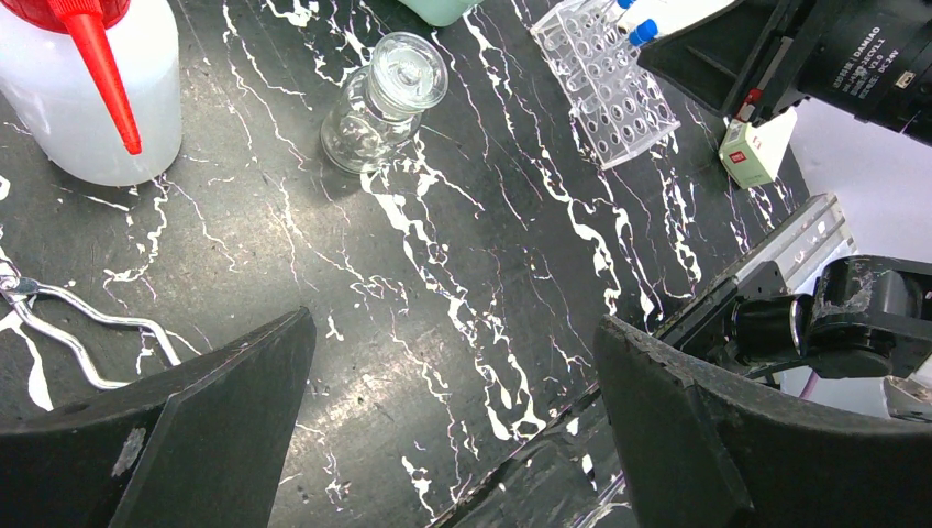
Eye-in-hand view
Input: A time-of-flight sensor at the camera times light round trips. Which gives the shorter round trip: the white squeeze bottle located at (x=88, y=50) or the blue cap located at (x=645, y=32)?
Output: The white squeeze bottle
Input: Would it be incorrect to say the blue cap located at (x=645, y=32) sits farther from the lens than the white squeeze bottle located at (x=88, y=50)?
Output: No
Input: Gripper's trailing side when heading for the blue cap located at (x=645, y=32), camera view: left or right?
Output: Left
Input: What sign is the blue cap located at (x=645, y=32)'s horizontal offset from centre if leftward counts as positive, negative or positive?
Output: Negative
